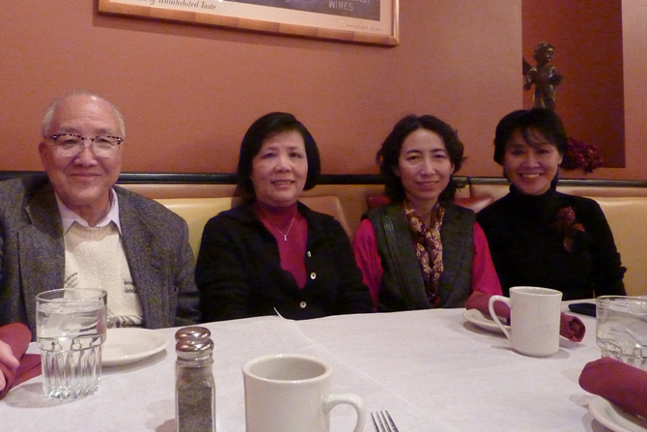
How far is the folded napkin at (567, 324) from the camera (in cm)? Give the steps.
Endpoints: (469, 299), (585, 332)
Real size: about 21.2 cm
Apparent size = sqrt((585 - 469)^2 + (332 - 299)^2) = 121 px
Focal length: about 560 px
Distance from the camera = focal length * real size / apparent size = 560 * 21.2 / 121 = 98.1 cm
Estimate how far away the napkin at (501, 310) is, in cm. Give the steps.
Endpoints: (468, 299), (585, 332)
Real size: about 21.4 cm
Apparent size = sqrt((585 - 468)^2 + (332 - 299)^2) = 122 px
Distance from the camera = focal length * real size / apparent size = 560 * 21.4 / 122 = 98.2 cm
